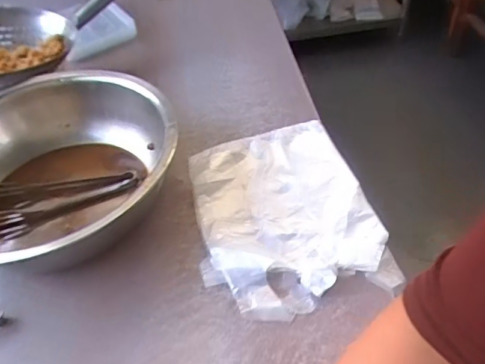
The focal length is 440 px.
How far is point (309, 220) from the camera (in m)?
0.650
